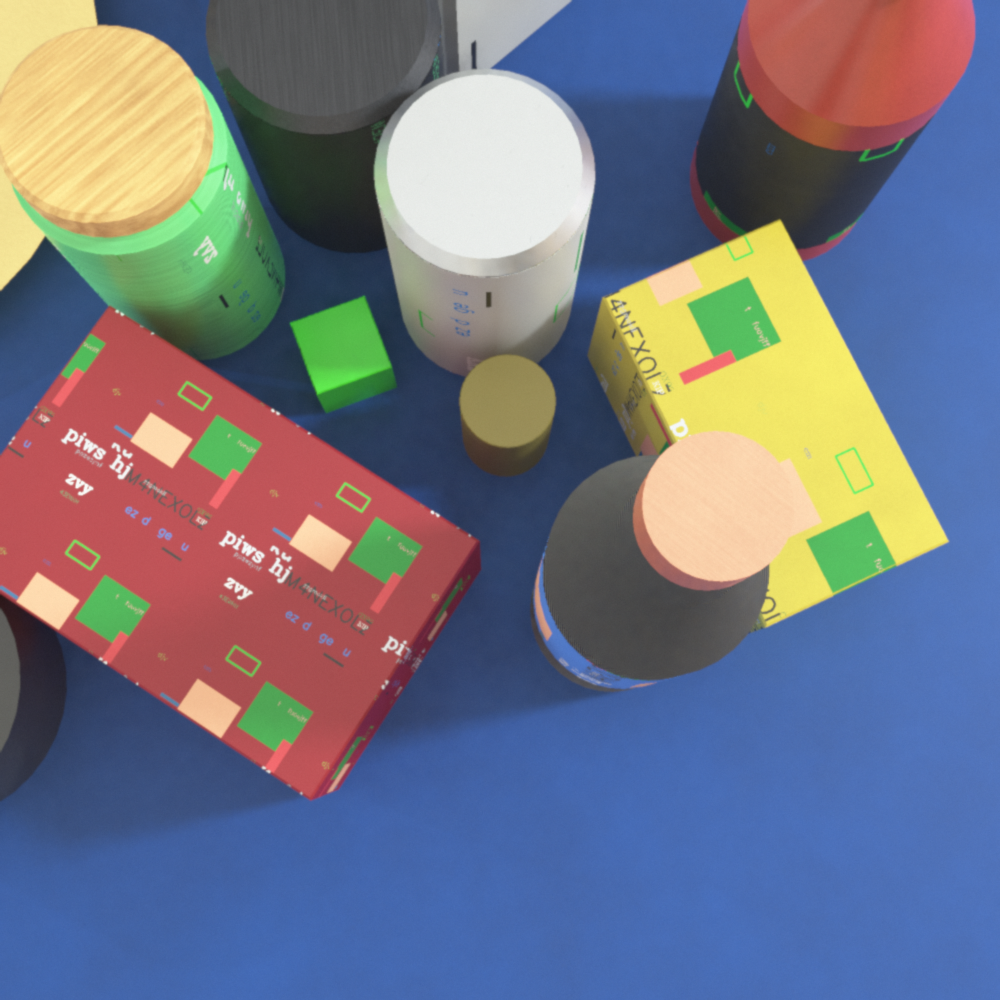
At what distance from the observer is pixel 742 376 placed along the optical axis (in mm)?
425

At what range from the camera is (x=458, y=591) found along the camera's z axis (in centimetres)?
44.6

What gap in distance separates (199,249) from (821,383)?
204mm

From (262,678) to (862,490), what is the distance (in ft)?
0.659

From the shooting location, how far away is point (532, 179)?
381mm

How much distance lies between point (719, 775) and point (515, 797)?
0.075 meters

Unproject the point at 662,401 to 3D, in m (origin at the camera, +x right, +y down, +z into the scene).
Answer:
(0.053, -0.032, 0.423)

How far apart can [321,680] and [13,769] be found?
4.99 inches

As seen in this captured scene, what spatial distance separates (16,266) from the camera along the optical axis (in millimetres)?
483

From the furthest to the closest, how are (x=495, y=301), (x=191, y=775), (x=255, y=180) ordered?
1. (x=255, y=180)
2. (x=191, y=775)
3. (x=495, y=301)

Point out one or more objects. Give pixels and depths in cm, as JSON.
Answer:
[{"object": "can", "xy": [322, 101], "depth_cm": 39.8}]

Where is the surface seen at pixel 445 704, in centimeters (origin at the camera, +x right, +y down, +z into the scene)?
(-2.0, 7.5, 47.5)

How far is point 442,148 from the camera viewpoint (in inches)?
15.07

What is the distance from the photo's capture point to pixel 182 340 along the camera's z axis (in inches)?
18.34

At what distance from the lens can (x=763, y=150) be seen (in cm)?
42.7

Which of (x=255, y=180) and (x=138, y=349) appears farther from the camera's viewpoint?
(x=255, y=180)

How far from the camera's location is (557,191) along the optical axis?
381mm

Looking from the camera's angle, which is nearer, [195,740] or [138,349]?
[138,349]
